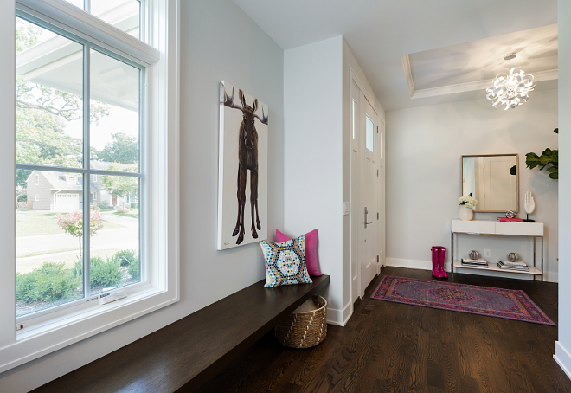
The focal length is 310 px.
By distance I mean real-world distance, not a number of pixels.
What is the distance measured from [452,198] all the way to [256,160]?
347cm

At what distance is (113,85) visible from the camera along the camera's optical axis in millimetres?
1508

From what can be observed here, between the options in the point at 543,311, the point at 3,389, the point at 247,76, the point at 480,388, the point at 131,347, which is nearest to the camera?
the point at 3,389

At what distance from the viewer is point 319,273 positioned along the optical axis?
268 centimetres

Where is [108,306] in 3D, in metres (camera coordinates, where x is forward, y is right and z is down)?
(1.42, -0.82, 0.51)

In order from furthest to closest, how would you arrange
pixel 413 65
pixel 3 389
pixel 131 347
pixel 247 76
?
pixel 413 65
pixel 247 76
pixel 131 347
pixel 3 389

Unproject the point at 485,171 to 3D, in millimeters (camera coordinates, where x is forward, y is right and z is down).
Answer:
(4355, 2833, -349)

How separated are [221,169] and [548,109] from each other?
4.46 m

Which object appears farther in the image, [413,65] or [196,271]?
[413,65]

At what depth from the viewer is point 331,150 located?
2.66 m

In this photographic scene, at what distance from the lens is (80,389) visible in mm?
1141

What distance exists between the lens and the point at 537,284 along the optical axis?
3.90 m

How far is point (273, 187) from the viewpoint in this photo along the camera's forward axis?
2719 millimetres

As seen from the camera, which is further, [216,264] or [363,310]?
[363,310]

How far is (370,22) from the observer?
2.46 meters

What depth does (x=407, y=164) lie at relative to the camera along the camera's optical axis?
4.86 m

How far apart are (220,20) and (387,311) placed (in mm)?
2861

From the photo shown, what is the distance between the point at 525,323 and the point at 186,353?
2893 millimetres

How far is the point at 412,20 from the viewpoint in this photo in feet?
7.97

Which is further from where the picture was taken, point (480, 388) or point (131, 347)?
point (480, 388)

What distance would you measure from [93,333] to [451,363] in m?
2.15

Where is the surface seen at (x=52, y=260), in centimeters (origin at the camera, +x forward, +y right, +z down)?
(128, -97, 27)

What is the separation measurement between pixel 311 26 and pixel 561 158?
2032 mm
